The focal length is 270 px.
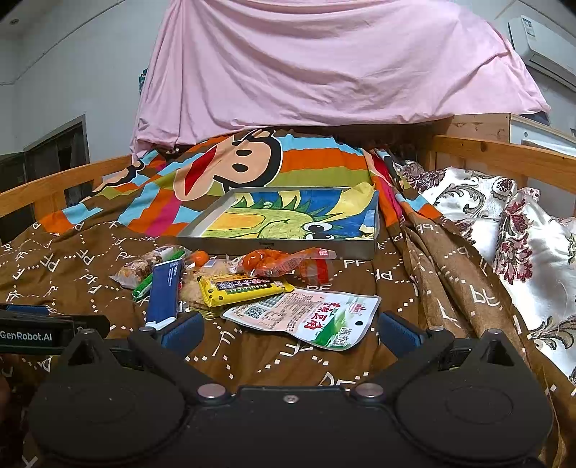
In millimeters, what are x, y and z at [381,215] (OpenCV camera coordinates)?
(180, -66, 520)

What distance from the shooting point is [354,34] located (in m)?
0.66

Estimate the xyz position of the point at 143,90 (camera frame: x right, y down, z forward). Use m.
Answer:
(-0.652, -0.697, 0.905)

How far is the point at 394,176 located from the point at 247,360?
578 mm

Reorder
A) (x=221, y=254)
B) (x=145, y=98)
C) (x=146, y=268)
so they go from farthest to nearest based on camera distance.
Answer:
(x=145, y=98) → (x=221, y=254) → (x=146, y=268)

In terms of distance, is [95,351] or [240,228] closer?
[95,351]

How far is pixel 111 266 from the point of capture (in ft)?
1.22

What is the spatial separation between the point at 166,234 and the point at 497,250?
579mm

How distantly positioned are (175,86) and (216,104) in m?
0.25

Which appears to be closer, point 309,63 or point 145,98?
point 309,63

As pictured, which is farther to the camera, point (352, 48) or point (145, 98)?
point (145, 98)

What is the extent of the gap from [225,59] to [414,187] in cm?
89.7

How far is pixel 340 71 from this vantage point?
70.7cm

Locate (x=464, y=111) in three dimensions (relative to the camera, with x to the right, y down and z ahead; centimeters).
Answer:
(50.9, -40.2, 59.5)

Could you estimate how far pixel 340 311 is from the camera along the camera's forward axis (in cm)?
27.4

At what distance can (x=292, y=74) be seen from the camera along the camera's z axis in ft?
2.59

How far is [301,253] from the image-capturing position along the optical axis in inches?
12.57

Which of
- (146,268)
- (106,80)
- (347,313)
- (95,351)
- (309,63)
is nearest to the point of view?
(95,351)

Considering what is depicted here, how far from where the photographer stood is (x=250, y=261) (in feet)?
1.10

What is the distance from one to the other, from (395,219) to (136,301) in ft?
1.48

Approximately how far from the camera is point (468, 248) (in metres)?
0.29

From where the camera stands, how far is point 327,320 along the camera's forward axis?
0.26 m

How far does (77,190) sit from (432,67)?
120.9 cm
